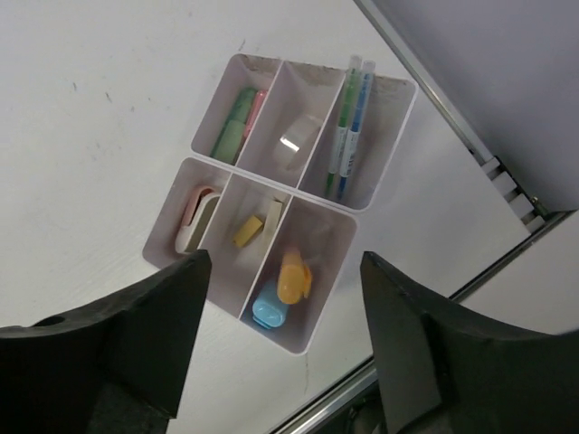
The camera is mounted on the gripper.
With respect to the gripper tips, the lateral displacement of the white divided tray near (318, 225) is 2.5 centimeters right.
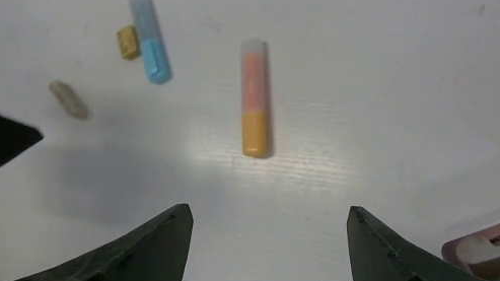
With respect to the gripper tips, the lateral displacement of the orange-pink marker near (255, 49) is 2.3 centimeters left.
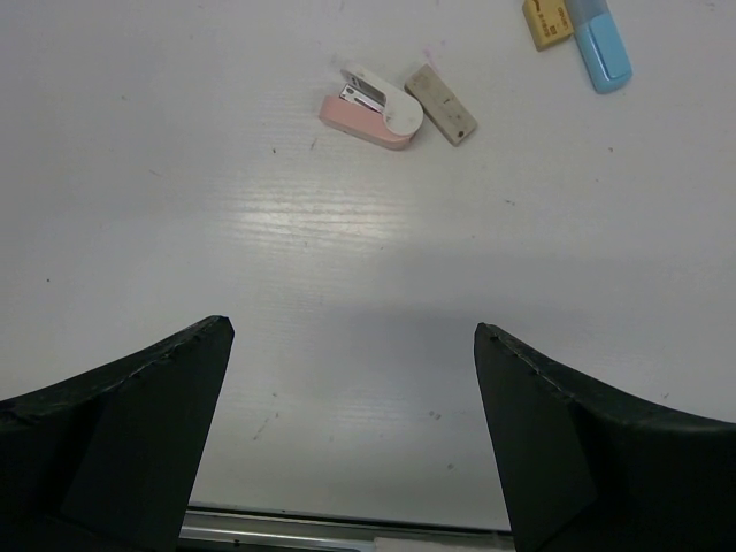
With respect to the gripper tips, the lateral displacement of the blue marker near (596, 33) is 15.2 centimeters right.
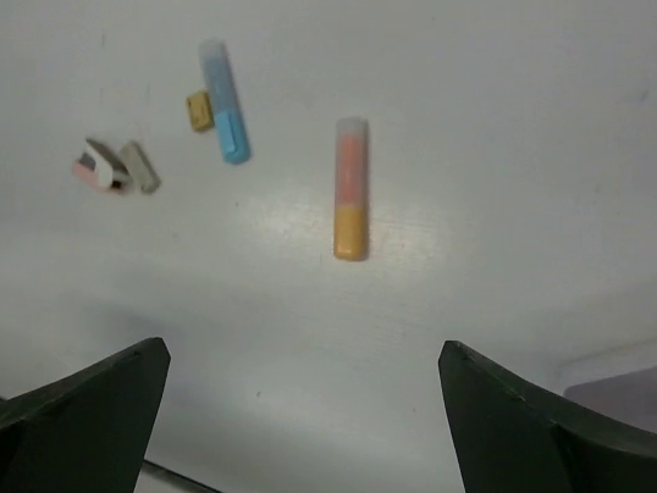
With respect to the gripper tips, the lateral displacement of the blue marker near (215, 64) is 9.4 centimeters left.
